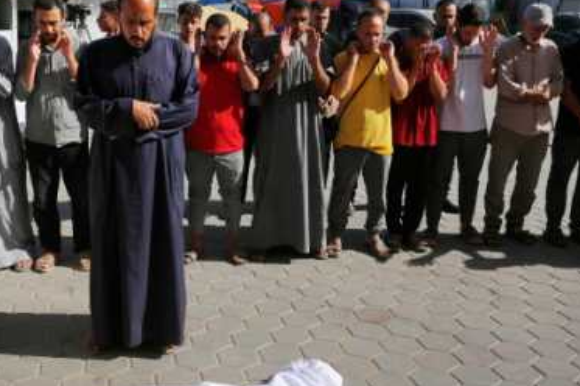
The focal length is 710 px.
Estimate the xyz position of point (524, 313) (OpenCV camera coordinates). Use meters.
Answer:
(1.47, 0.75, 4.59)

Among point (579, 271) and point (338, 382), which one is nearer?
point (338, 382)

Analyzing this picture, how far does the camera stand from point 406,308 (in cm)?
458

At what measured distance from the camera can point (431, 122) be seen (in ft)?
17.7

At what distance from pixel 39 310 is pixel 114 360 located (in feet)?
2.87

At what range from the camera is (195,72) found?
3.69 m

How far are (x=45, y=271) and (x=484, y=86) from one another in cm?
352

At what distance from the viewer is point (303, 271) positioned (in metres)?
5.15

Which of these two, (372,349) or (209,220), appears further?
(209,220)

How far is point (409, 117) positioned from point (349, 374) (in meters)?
2.32

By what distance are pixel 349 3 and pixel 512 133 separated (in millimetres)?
12645

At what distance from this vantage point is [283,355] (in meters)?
3.87

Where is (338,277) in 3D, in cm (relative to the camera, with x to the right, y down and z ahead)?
(34, 60, 506)

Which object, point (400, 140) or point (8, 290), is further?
point (400, 140)

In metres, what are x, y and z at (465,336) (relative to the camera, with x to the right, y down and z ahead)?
(1.01, 0.83, 4.21)

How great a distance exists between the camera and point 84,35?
8649mm

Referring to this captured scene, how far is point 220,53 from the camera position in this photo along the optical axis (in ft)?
16.2

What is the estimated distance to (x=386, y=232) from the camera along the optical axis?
5976 mm

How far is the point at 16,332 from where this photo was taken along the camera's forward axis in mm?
3992

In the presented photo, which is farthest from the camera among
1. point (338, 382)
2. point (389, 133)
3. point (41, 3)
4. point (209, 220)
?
point (209, 220)

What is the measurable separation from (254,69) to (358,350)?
7.00 feet

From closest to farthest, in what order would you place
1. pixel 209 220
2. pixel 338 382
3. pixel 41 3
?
pixel 338 382, pixel 41 3, pixel 209 220

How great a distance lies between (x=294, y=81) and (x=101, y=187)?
1939mm
